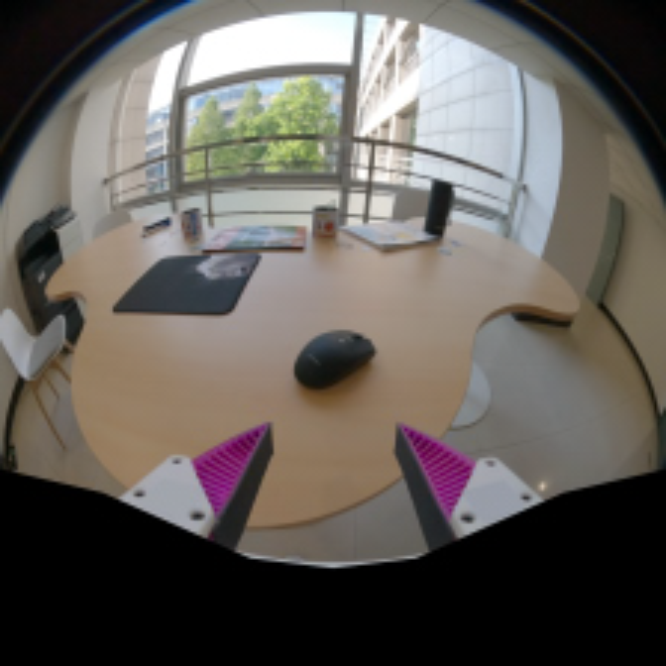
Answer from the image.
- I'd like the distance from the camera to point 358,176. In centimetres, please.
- Approximately 175.2 cm.
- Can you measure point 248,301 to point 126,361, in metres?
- Somewhere around 0.234 m.
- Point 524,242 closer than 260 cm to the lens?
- Yes.
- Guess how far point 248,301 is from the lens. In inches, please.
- 16.9 in, roughly.
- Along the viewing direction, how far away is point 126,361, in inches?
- 11.6 in from the camera.
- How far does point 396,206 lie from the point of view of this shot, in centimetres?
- 144.5 cm or so.
